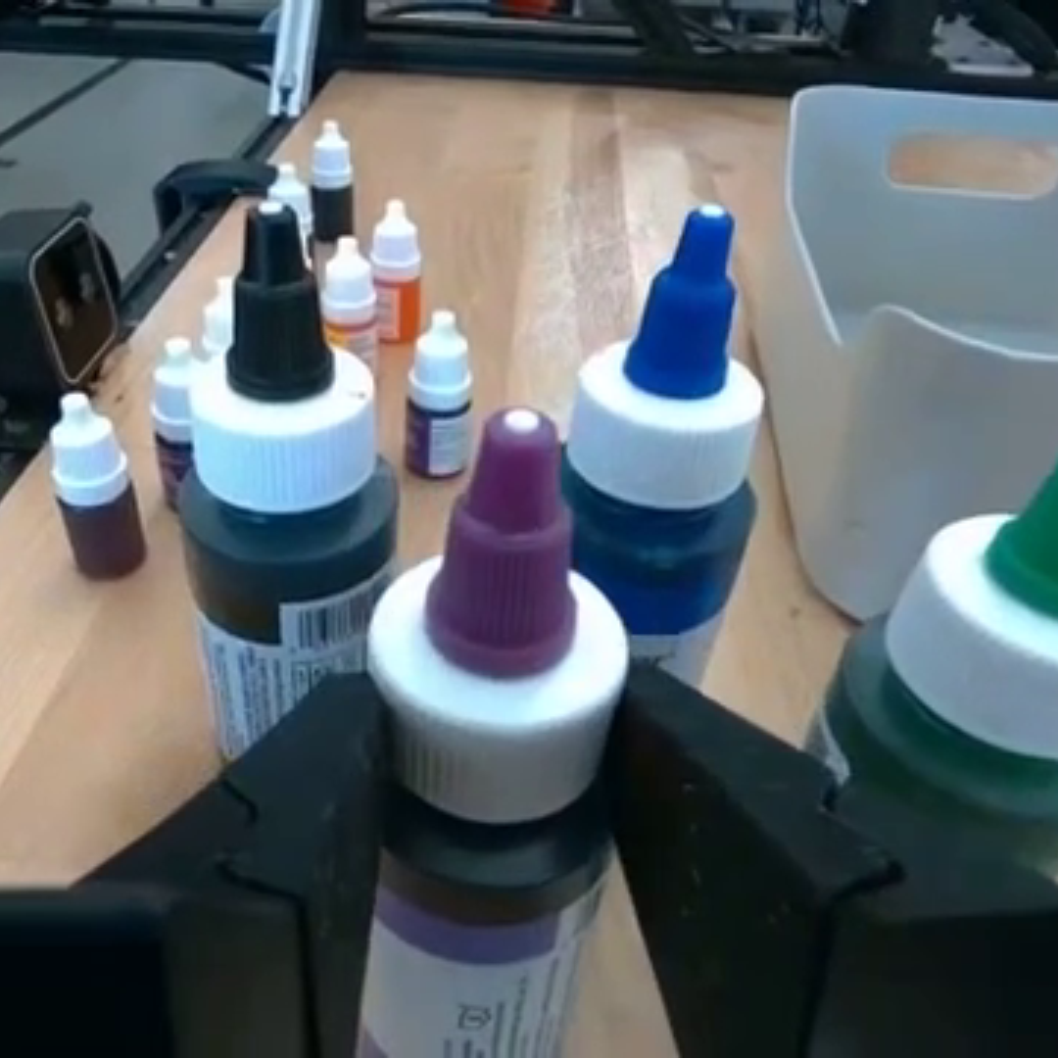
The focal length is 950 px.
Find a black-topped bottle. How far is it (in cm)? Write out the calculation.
Pixel: (289, 489)
Edges: (182, 489), (380, 461)
Apparent size = sqrt((380 - 182)**2 + (489 - 461)**2) = 200 px
True size ~ 3.1 cm
Depth = focal length * true size / apparent size = 950 * 3.1 / 200 = 14.7 cm
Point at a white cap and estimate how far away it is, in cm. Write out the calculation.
Pixel: (86, 454)
Edges: (89, 401), (89, 506)
Apparent size = 506 - 401 = 105 px
True size ~ 2.6 cm
Depth = focal length * true size / apparent size = 950 * 2.6 / 105 = 23.5 cm
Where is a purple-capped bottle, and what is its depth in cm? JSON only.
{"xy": [498, 633], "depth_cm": 9.2}
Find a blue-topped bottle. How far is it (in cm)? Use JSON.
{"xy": [668, 401], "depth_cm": 13.6}
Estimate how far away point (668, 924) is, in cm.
8.4
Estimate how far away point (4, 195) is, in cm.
263.5
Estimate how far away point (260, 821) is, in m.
0.067
